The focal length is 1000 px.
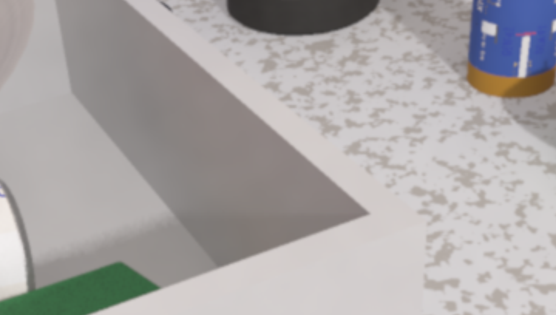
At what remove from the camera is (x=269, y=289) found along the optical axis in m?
0.328

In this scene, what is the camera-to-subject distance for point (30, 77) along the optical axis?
0.676 m

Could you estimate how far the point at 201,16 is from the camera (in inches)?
31.61

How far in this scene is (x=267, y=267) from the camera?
0.330 metres
